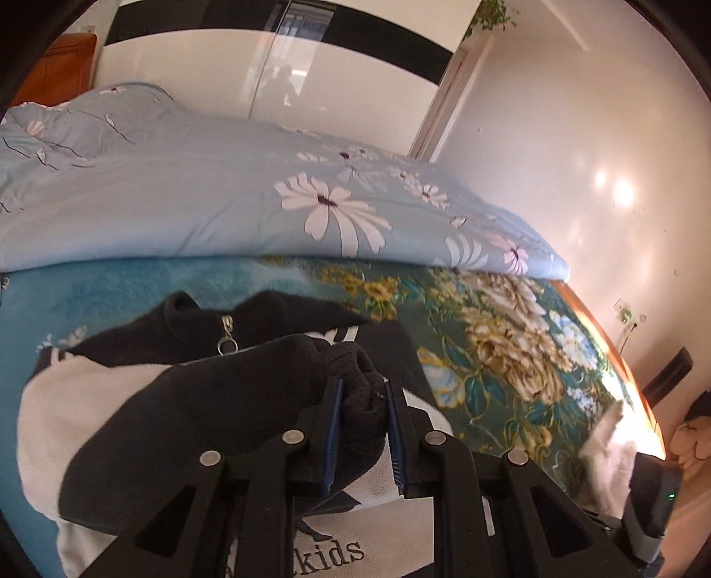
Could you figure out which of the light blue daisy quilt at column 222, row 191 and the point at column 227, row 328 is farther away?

light blue daisy quilt at column 222, row 191

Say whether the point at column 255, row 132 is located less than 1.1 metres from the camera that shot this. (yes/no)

Yes

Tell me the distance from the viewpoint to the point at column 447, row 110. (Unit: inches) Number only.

100.6

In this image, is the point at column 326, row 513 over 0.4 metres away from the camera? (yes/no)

No

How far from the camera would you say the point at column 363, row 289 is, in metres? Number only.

0.390

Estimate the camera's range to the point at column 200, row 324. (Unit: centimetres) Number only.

22.3

